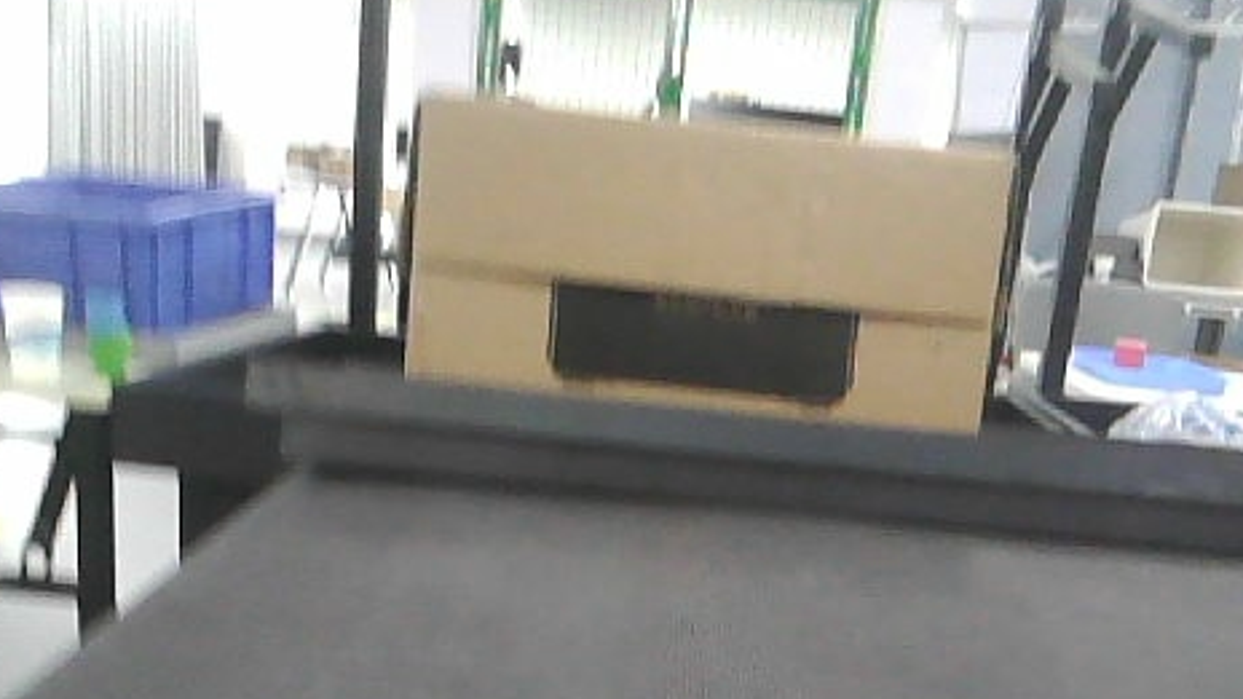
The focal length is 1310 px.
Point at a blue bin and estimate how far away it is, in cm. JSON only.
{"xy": [186, 253], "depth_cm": 167.0}
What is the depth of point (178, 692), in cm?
63.9
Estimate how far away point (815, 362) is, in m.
1.05
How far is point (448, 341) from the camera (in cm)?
104.7
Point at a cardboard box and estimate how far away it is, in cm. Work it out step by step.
Position in the image: (805, 274)
Endpoints: (413, 235), (991, 293)
Apparent span = √((991 − 413)² + (293 − 235)²) = 581 px
Actual span ≈ 46.5 cm
Depth = focal length × actual span ÷ apparent span = 1310 × 46.5 ÷ 581 = 104.8 cm
